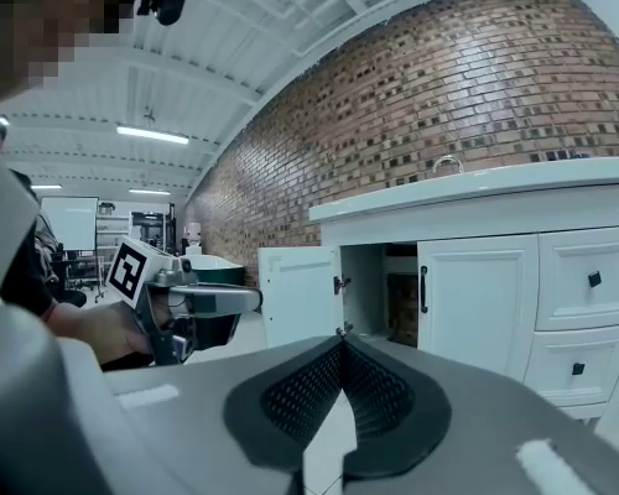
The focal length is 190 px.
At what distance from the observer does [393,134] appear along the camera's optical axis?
88.6 centimetres

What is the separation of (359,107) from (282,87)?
1281mm

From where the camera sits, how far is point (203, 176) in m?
4.050

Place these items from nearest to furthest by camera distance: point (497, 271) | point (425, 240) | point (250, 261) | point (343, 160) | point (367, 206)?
point (497, 271) < point (425, 240) < point (367, 206) < point (343, 160) < point (250, 261)

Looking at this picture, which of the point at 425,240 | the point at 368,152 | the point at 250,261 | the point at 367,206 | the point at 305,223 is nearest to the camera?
the point at 425,240

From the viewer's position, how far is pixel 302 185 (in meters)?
1.473

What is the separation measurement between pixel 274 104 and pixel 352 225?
82.21 inches

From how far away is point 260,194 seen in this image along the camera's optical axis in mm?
1995

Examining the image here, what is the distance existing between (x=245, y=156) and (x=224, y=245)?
53.52 inches

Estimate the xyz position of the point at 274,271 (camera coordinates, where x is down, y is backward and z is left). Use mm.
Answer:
(60, -467, 88)

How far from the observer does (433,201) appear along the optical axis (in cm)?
38.0

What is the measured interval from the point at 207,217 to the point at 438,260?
4159 mm

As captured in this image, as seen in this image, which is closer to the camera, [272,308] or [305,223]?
[272,308]

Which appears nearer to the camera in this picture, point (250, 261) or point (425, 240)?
point (425, 240)

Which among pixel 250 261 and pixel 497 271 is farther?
pixel 250 261

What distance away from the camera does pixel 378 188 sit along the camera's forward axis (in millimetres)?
977

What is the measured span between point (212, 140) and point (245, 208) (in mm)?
2150

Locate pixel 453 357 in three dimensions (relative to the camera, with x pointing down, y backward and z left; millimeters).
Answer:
(289, -352, -357)

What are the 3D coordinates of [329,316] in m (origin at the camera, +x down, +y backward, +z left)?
(0.223, -0.584, -0.062)

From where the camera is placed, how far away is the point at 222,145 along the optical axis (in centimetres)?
312.1

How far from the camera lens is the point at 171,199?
4515 millimetres

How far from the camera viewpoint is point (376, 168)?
97.8cm

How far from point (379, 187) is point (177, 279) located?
100.7 centimetres
